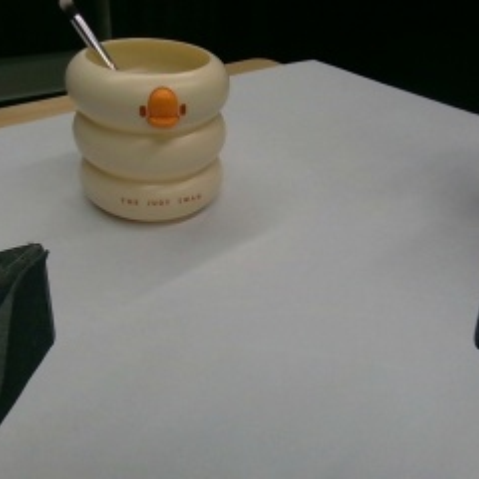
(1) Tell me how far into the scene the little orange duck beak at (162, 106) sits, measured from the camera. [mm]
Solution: The camera is 240 millimeters from the little orange duck beak at (162, 106).
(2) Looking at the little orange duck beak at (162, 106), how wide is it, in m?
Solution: Around 0.018 meters across.
